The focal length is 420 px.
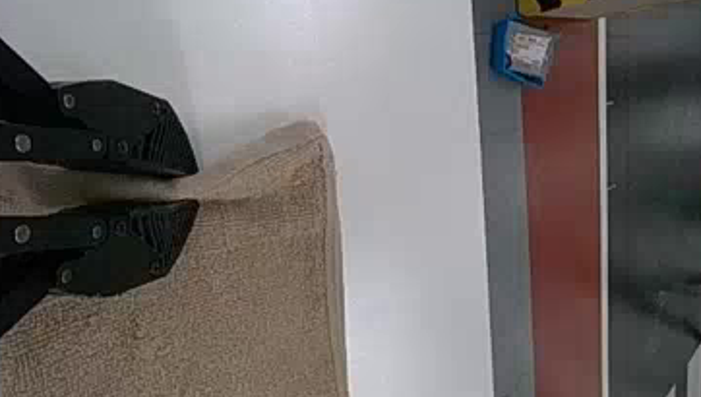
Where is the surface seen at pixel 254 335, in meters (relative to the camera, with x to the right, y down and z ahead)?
(-0.057, 0.081, 0.248)

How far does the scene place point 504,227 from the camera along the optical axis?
1880 millimetres

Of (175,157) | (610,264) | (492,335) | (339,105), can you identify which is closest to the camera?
(175,157)

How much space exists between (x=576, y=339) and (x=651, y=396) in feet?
5.60

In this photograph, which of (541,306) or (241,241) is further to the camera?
(541,306)

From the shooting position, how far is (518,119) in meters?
1.89

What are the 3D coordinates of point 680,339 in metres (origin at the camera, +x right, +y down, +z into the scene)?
(3.017, 1.293, 3.947)

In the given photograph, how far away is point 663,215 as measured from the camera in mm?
3379

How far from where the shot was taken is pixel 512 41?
1.67 m

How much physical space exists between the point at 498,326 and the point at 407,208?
1819 mm

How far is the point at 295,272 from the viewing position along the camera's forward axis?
0.26 meters

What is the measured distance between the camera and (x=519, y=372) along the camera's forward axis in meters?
2.08

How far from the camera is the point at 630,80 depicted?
2.71 m

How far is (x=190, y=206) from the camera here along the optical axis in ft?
0.68

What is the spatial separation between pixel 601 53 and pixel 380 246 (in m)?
2.66

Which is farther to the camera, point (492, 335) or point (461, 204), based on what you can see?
point (492, 335)

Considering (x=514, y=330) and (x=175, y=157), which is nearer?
(x=175, y=157)

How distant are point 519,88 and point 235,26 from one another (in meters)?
1.88

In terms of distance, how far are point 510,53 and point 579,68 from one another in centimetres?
80.9

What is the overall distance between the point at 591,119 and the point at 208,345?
2.63 meters

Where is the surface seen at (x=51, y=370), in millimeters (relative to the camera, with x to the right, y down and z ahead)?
(-137, 79, 188)

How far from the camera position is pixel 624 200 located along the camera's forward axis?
9.205ft

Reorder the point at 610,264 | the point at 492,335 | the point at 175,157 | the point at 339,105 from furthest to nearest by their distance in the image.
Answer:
the point at 610,264
the point at 492,335
the point at 339,105
the point at 175,157
